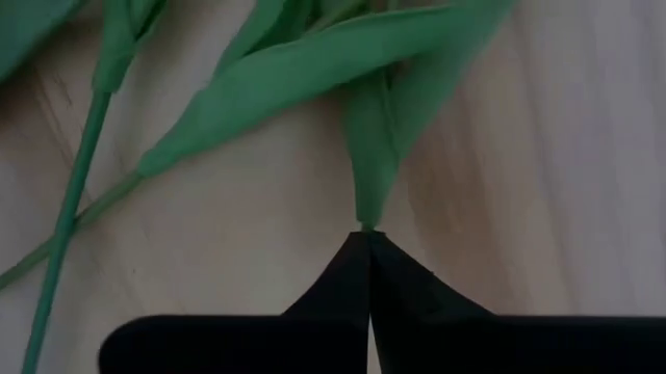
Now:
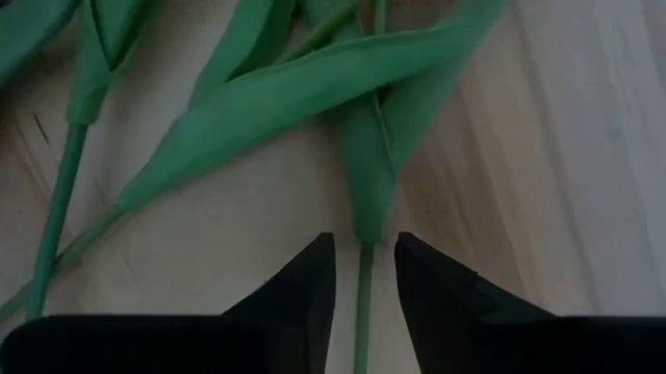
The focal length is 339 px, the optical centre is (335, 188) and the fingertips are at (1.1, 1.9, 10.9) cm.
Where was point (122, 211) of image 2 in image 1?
[141, 177]
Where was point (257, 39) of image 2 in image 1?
[277, 19]
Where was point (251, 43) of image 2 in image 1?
[272, 20]
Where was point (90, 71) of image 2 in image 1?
[116, 39]
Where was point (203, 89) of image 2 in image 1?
[228, 60]
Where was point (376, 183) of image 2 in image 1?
[379, 165]
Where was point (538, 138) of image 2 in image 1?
[531, 137]
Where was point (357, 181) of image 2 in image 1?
[363, 161]
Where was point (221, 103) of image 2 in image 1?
[243, 77]
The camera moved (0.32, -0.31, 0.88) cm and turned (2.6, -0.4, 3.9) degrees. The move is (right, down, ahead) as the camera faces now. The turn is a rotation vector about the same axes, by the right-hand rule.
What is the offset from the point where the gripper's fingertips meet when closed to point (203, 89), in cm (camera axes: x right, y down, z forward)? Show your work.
Same point in image 1: (228, 60)
Lens distortion: small
With the camera's turn undone = (228, 60) rotated by (-2.6, 0.4, -3.9) degrees = (224, 85)
Parallax in x = 224 - 203 = 21 px
Pixels from centre = 224 - 335 = -111 px
Depth = (focal length · move right - pixels from centre · move ahead) / parallax = (339 · 0.32 - (-111) · 0.88) / 21 = (108.48 - (-97.68)) / 21 = 206.16 / 21 = 9.8 cm
Right of the camera = (x - centre x) · depth / focal length = (203 - 335) · 9.8 / 339 = -3.8 cm
Down from the camera = (y - centre y) · depth / focal length = (89 - 188) · 9.8 / 339 = -2.9 cm
From the fingertips = (right, down, depth) - fingertips = (-3.8, -2.9, 9.8) - (1.1, 1.9, 10.9) = (-4.9, -4.8, -1.1) cm
Is that point where the fingertips would close? no
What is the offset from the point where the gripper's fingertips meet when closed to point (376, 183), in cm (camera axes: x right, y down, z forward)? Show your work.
Same point in image 1: (379, 165)
Lens distortion: small
With the camera's turn undone = (379, 165) rotated by (-2.6, 0.4, -3.9) degrees = (380, 177)
Parallax in y = 177 - 183 = -6 px, too small to triangulate
Depth by eye ≈ 10.9 cm
Right of the camera = (x - centre x) · depth / focal length = (376 - 335) · 10.9 / 339 = 1.3 cm
Down from the camera = (y - centre y) · depth / focal length = (183 - 188) · 10.9 / 339 = -0.2 cm
From the fingertips = (right, down, depth) - fingertips = (1.3, -0.2, 10.9) - (1.1, 1.9, 10.9) = (0.2, -2.1, 0.0) cm
Is that point where the fingertips would close? no
